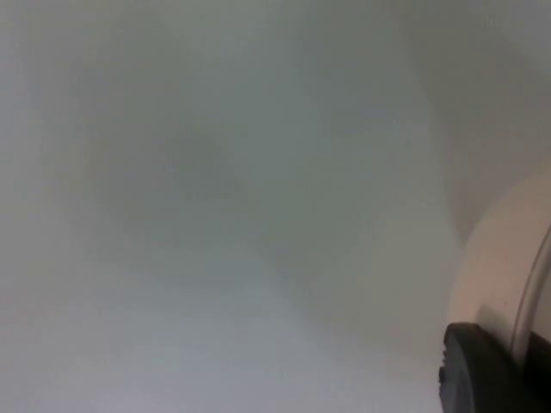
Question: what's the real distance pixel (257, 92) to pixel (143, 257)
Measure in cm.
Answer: 8.2 centimeters

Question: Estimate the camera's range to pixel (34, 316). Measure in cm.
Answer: 22.2 centimeters

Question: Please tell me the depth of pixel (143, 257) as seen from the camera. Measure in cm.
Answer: 21.9 centimeters

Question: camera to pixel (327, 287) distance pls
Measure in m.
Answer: 0.222 meters

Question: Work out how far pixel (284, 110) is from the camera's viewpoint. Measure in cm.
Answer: 20.8 centimeters

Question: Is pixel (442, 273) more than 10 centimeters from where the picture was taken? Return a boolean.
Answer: true

